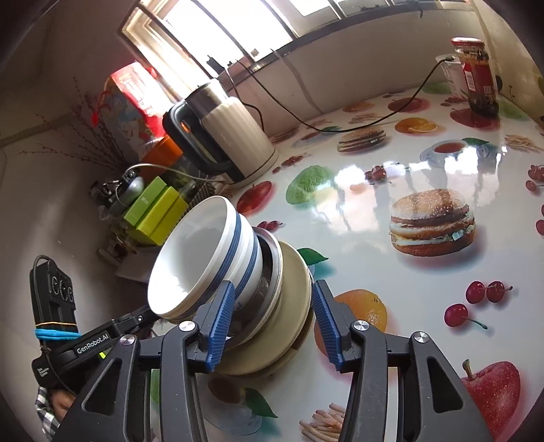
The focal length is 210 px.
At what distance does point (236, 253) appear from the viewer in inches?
5.24

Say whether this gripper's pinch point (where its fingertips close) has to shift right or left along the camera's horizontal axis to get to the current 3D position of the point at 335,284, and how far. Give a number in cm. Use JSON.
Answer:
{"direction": "right", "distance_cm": 5.9}

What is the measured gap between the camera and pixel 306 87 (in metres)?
0.454

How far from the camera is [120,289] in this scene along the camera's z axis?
2.756ft

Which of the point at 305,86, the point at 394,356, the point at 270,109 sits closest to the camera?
the point at 394,356

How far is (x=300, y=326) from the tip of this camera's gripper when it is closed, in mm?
45

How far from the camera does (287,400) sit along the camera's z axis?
13.4 cm

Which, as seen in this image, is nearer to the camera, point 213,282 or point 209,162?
point 213,282

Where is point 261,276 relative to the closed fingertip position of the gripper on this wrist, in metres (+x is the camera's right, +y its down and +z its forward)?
(-0.009, -0.001, 0.030)

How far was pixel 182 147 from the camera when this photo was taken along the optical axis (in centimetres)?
33.1

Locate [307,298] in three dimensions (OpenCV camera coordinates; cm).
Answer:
(2.8, 5.4, 15.8)

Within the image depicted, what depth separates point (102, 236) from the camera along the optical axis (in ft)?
2.651

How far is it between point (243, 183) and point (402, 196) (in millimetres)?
331

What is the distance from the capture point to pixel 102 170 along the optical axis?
72.3 centimetres

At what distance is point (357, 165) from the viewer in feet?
0.908

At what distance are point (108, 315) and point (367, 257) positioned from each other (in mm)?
1145

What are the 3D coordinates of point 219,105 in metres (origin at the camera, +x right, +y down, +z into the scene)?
(-0.106, -0.251, 0.356)

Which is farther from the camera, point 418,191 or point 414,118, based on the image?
point 414,118

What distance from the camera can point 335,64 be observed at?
378mm

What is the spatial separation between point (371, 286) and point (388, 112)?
14.37 inches

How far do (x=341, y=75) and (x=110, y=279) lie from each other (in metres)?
1.250

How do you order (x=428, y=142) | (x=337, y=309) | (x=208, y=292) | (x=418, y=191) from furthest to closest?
(x=428, y=142) → (x=418, y=191) → (x=208, y=292) → (x=337, y=309)

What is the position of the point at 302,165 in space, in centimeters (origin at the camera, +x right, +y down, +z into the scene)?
(5.6, -11.9, 36.8)

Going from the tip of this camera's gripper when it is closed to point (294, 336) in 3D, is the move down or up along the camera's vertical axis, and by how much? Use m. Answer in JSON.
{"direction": "down", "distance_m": 0.043}

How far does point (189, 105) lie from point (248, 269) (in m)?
0.364

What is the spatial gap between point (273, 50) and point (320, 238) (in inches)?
19.64

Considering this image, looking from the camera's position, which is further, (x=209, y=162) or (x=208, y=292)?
(x=209, y=162)
